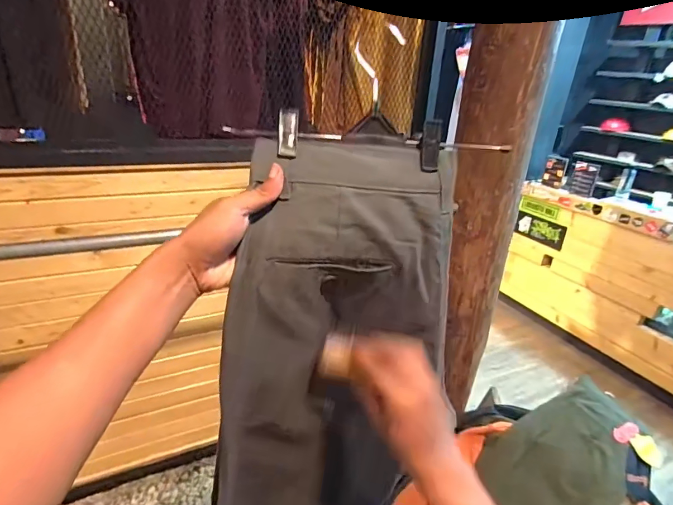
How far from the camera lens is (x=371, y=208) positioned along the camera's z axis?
39.0 centimetres

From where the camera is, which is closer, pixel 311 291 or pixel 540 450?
pixel 311 291

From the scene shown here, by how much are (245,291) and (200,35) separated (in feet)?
3.147

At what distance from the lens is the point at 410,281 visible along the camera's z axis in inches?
16.56

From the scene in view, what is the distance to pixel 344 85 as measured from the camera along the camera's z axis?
4.466 feet

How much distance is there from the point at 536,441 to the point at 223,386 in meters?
0.963

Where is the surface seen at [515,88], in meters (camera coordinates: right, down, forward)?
(0.420, -0.385, 0.936)

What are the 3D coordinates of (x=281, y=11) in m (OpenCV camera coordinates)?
(-0.153, -0.673, 1.111)

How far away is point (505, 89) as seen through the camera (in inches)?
36.98

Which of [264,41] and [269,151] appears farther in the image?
[264,41]

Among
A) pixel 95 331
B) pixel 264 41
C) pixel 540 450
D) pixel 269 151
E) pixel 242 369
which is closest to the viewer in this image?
pixel 95 331

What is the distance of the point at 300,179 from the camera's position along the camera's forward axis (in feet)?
1.259

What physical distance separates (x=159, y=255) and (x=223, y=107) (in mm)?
927

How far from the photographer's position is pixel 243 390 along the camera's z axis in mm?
437

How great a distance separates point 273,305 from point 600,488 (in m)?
1.010

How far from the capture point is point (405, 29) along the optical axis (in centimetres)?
132.6

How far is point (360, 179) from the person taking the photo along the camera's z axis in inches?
15.82

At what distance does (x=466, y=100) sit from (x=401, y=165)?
715 millimetres

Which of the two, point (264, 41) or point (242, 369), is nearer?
point (242, 369)

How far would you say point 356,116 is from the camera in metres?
1.377

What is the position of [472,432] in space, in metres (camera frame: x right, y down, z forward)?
(0.389, 0.515, 1.138)

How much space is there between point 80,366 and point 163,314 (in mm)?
71

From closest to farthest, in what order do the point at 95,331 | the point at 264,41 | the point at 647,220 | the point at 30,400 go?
the point at 30,400, the point at 95,331, the point at 264,41, the point at 647,220
